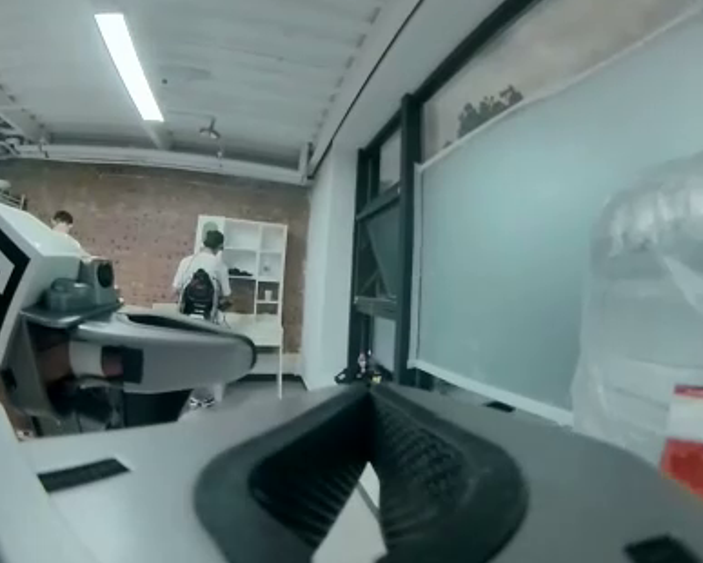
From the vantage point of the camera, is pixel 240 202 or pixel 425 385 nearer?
pixel 425 385

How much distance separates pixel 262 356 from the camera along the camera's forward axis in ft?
10.421

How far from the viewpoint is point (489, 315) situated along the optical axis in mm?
1120

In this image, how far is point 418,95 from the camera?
1.624 meters

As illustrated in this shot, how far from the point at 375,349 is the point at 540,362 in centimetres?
159.6

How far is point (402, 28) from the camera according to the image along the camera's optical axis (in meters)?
1.149

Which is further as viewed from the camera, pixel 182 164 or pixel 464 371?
pixel 182 164

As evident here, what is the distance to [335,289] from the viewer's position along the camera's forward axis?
2482 mm

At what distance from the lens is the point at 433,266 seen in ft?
5.016

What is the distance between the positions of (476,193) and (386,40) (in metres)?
1.128

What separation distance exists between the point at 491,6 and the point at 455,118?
0.647m

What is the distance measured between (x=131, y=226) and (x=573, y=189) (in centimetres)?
394.1

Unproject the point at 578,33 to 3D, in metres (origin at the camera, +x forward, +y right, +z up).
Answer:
(0.568, 0.836, 0.911)

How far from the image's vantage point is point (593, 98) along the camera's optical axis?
593 millimetres

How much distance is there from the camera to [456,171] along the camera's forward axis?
1310 mm

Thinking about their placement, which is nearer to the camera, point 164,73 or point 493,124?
point 493,124

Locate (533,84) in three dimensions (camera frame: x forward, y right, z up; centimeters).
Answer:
(81.7, 74.8, 81.0)

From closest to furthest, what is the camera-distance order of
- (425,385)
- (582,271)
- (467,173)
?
(582,271)
(467,173)
(425,385)

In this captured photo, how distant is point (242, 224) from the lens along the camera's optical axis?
3.025 metres

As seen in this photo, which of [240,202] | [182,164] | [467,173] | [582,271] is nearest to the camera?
[582,271]

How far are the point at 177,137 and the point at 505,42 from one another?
343.3cm

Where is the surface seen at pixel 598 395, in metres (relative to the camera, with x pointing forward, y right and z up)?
(0.201, 0.237, -0.120)

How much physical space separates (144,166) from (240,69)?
6.310 ft
